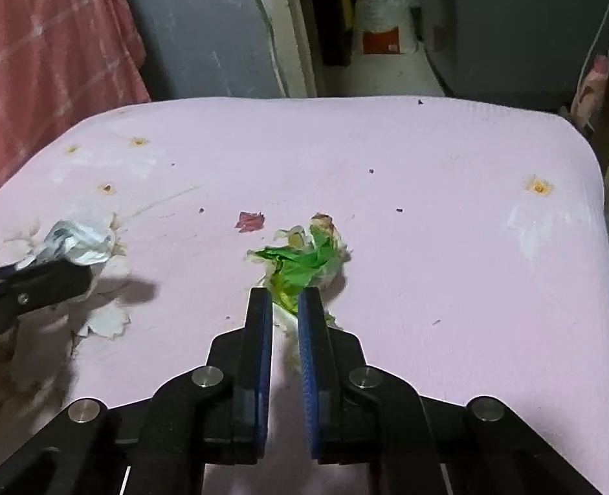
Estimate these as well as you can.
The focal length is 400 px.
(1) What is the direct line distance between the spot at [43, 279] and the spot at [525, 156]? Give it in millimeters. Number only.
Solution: 240
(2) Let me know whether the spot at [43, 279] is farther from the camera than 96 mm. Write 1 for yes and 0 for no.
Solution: 1
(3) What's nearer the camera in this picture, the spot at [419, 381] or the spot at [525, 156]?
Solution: spot at [419, 381]
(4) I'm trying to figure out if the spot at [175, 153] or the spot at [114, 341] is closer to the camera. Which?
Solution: spot at [114, 341]
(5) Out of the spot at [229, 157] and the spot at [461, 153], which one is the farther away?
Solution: spot at [229, 157]
